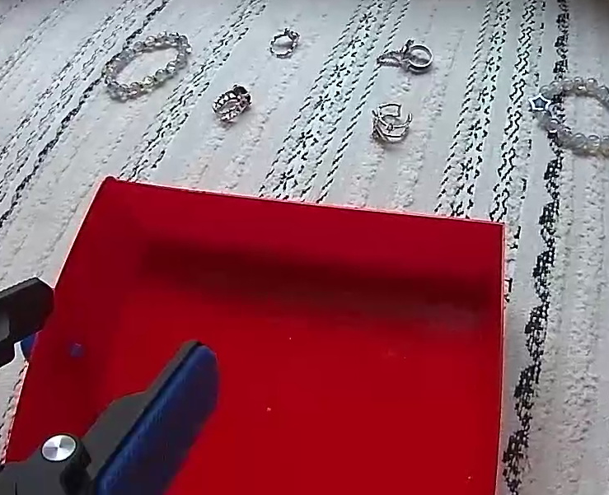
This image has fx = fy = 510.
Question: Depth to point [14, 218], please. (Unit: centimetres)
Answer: ~33.3 centimetres

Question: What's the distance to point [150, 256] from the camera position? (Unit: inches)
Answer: ~11.5 inches

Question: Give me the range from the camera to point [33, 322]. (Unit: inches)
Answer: ~5.7 inches

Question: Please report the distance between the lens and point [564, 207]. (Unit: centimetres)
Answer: ~26.6 centimetres

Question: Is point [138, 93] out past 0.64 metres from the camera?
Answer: no

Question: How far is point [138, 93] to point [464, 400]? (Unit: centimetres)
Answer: ~31.7 centimetres

